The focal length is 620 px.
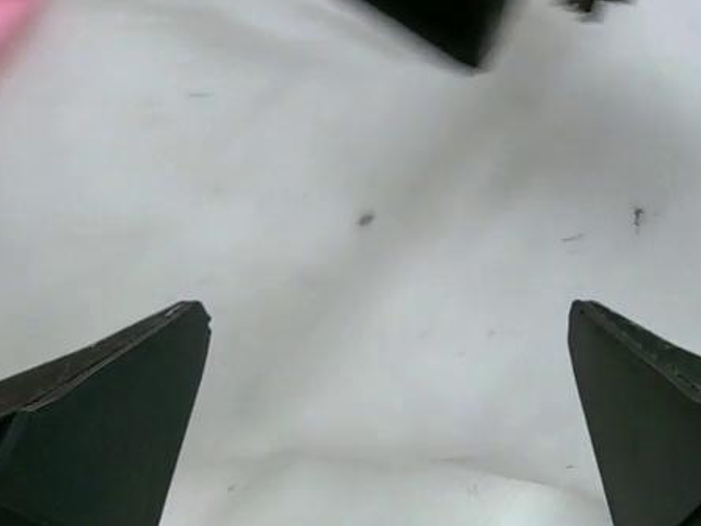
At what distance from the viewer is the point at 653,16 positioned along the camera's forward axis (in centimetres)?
28.8

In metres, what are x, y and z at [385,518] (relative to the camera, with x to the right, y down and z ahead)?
(0.023, 0.165, 0.399)

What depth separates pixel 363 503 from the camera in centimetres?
40.0

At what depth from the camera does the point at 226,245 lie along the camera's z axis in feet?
0.80

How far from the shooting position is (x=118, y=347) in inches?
4.59

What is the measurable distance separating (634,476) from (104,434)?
0.09 m

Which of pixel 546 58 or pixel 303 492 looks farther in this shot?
pixel 303 492

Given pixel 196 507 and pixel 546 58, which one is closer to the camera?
pixel 546 58

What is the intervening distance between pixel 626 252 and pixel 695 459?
20.5cm

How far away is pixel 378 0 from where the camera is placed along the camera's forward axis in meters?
0.14

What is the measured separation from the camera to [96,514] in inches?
4.15

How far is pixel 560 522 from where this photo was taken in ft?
1.33

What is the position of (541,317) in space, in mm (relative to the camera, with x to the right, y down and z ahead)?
(84, 24, 263)

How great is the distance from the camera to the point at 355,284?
255 mm

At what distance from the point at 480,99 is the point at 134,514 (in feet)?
0.70

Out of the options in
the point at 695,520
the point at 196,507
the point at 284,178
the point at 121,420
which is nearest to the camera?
the point at 695,520

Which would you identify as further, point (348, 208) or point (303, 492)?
point (303, 492)

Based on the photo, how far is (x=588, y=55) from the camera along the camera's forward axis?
279mm

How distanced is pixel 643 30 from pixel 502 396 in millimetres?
190

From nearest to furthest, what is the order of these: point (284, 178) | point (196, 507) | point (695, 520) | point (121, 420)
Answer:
point (695, 520) < point (121, 420) < point (284, 178) < point (196, 507)

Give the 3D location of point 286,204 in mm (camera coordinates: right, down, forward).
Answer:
(-25, -23, 248)
